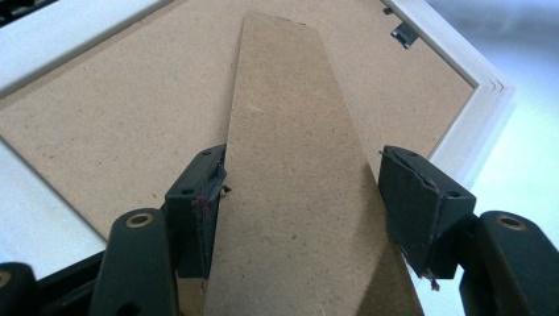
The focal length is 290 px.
estimated depth of the cardboard stand near (x=297, y=191) - 87 mm
the brown back board near (x=120, y=125) depth - 150 mm
camera depth of the surface at (x=343, y=198) - 90 mm
depth to the surface at (x=347, y=34) - 204 mm
range to the surface at (x=186, y=54) - 172 mm
